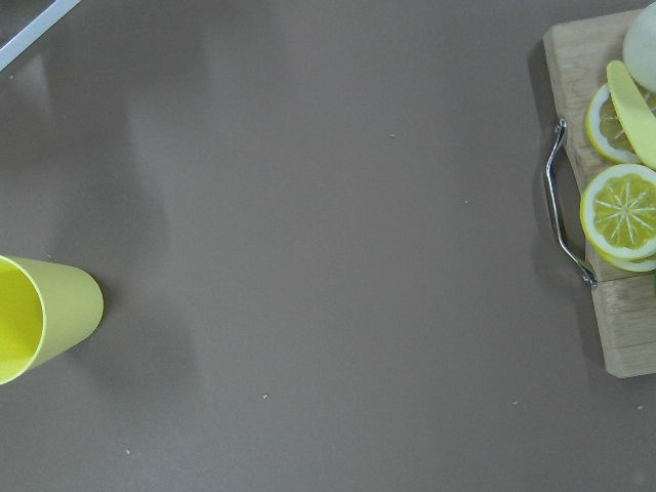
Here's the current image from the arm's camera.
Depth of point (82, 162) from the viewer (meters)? Around 0.354 meters.
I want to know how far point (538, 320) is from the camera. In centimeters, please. 33.2 centimeters or so.
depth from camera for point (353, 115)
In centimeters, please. 34.2 centimeters from the camera.
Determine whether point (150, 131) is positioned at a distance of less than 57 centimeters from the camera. yes
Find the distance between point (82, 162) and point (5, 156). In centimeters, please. About 6.1 centimeters.
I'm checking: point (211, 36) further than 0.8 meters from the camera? no
